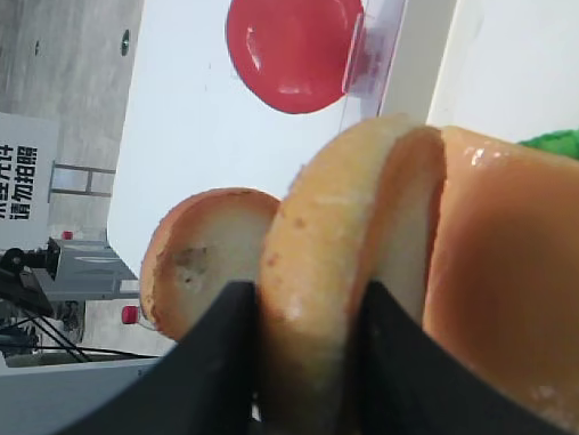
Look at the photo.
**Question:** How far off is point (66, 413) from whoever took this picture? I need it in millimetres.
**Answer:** Approximately 818 millimetres

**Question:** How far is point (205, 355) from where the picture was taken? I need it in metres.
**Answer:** Approximately 0.087 metres

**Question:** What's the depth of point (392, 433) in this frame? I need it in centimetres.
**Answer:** Approximately 8.1 centimetres

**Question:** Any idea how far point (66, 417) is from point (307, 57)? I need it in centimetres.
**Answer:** Approximately 72.4 centimetres

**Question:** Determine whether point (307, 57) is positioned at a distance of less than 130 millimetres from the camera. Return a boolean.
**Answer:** False

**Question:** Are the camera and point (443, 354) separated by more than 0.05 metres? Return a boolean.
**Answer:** True

